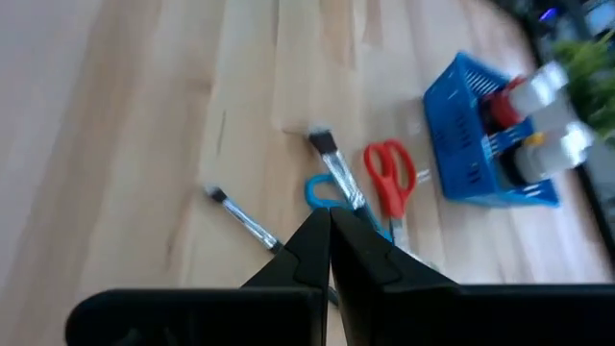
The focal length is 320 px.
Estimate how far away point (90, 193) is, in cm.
16.1
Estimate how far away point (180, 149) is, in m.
0.193
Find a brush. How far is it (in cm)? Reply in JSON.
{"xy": [214, 192], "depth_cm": 19.1}
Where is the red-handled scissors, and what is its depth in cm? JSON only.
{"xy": [394, 193], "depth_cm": 26.0}
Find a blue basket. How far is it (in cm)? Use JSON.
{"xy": [466, 148], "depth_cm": 28.7}
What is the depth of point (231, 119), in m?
0.219
